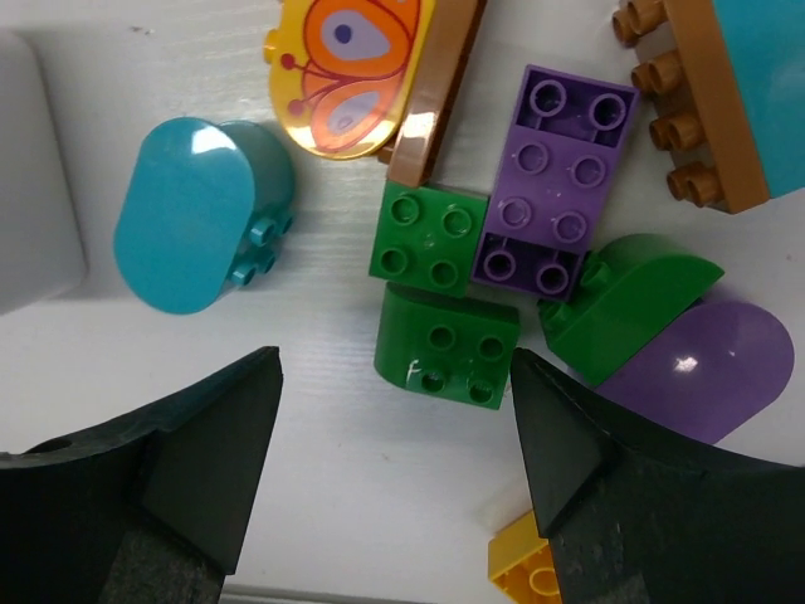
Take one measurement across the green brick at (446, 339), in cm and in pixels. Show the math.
Actual size ~ 3.3 cm
Edge pixels: (434, 395), (455, 299)
Size in pixels = sqrt((455 - 434)**2 + (395 - 299)**2) = 98 px
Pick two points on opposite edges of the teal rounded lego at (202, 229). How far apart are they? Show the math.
Actual size ~ 6.3 cm
Edge pixels: (177, 314), (235, 121)
Size in pixels = sqrt((235 - 177)**2 + (314 - 121)**2) = 202 px
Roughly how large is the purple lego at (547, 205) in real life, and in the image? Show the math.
Actual size ~ 6.1 cm
Edge pixels: (525, 289), (583, 78)
Size in pixels = sqrt((583 - 525)**2 + (289 - 78)**2) = 219 px
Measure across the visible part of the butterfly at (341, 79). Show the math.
Actual size ~ 3.8 cm
Edge pixels: (271, 79), (411, 79)
Size in pixels = 411 - 271 = 140 px
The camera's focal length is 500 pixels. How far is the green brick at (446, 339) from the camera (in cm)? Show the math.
Depth = focal length * actual size / size in pixels = 500 * 3.3 / 98 = 16.8 cm
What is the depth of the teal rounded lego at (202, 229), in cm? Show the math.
Depth = focal length * actual size / size in pixels = 500 * 6.3 / 202 = 15.6 cm
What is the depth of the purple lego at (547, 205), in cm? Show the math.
Depth = focal length * actual size / size in pixels = 500 * 6.1 / 219 = 13.9 cm
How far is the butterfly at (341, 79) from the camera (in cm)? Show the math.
Depth = focal length * actual size / size in pixels = 500 * 3.8 / 140 = 13.6 cm
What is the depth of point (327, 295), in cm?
18.3
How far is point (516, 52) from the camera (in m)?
0.15
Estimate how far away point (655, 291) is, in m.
0.13
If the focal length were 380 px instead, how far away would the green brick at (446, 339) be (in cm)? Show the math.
Depth = focal length * actual size / size in pixels = 380 * 3.3 / 98 = 12.8 cm
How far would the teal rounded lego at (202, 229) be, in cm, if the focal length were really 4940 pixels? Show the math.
Depth = focal length * actual size / size in pixels = 4940 * 6.3 / 202 = 154.1 cm
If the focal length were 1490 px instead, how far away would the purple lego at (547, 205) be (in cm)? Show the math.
Depth = focal length * actual size / size in pixels = 1490 * 6.1 / 219 = 41.5 cm
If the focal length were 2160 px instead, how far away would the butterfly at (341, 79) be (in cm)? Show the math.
Depth = focal length * actual size / size in pixels = 2160 * 3.8 / 140 = 58.6 cm
